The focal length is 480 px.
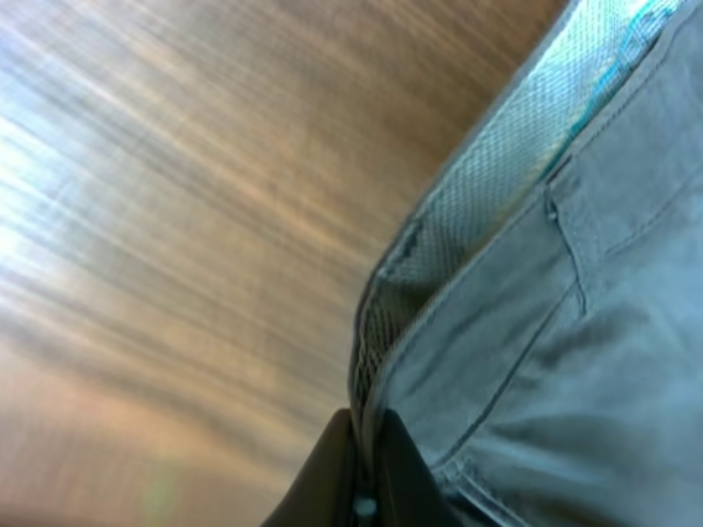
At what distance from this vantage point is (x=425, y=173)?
16.6cm

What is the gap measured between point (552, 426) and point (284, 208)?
15.1cm

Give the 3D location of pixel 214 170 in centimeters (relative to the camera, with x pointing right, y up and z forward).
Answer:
(-4.4, 3.0, 15.5)

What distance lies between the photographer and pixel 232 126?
0.149 metres

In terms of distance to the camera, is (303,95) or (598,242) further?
(598,242)

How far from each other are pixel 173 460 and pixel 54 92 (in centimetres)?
15.8

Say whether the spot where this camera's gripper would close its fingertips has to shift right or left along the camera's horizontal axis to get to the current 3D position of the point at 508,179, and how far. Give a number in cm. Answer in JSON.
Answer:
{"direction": "right", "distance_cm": 5.1}

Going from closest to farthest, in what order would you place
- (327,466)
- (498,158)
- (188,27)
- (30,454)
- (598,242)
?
(327,466)
(188,27)
(498,158)
(598,242)
(30,454)

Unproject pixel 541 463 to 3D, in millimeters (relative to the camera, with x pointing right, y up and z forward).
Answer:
(87, -91, 212)

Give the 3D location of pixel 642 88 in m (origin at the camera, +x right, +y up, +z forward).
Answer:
(0.100, 0.060, 0.159)

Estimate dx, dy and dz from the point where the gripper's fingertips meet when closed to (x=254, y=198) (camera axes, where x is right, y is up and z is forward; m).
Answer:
(-0.035, 0.056, 0.066)

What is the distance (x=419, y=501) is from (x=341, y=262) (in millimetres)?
123

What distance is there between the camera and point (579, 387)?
202 millimetres

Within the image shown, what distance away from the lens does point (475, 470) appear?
203mm

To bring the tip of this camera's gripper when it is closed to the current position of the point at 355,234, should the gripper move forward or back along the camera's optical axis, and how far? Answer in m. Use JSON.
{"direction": "forward", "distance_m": 0.078}

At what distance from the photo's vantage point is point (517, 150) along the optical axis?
15.7cm

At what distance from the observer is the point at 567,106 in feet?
0.510

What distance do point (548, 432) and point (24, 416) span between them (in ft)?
0.717

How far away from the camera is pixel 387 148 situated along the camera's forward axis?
0.523ft

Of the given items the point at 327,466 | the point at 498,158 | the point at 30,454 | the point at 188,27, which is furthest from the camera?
the point at 30,454

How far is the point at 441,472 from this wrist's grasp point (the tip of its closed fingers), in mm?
121

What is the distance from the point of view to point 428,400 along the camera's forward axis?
18.2cm

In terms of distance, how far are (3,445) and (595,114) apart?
0.261m

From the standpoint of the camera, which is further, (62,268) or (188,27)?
(62,268)

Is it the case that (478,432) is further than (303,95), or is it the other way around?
(478,432)

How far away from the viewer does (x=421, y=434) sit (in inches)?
7.43

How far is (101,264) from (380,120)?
106 mm
